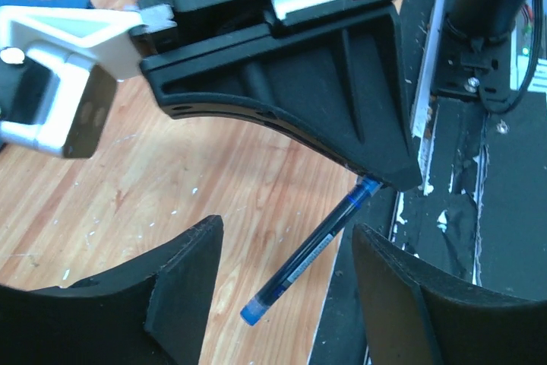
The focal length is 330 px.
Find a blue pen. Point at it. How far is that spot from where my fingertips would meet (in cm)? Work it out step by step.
Where the fingertips would meet: at (286, 226), depth ≈ 14.9 cm
Blue pen: at (368, 186), depth ≈ 15.7 cm
Ahead = object depth - fingertip depth = 15.7 - 14.9 = 0.8 cm
Right of the fingertips ≈ 3.9 cm
Down from the fingertips ≈ -1.8 cm
Distance = √(ahead² + right² + down²) = √(0.8² + 3.9² + (-1.8)²) = 4.4 cm
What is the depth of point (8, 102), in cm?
11.2
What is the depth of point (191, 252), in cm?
10.0
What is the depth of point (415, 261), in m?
0.10
